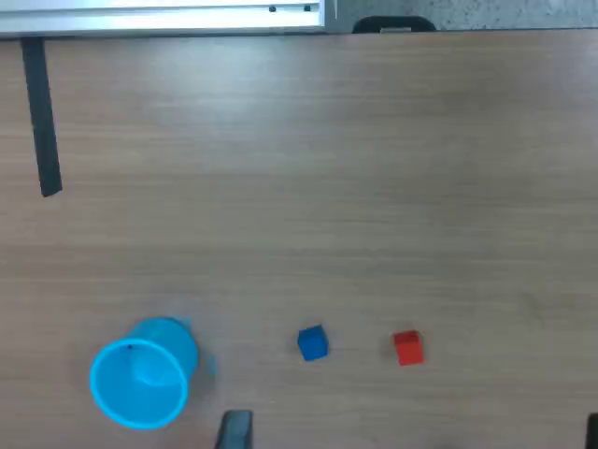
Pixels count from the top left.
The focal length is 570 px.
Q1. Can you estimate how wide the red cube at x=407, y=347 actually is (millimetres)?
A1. I'd estimate 26 mm.

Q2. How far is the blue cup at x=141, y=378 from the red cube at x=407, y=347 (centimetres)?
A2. Best guess: 29.7 cm.

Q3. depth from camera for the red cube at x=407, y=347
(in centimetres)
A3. Its depth is about 58.8 cm.

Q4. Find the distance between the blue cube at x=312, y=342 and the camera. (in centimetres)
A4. Roughly 59.6 cm.

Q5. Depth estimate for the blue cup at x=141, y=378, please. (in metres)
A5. Depth: 0.643 m.

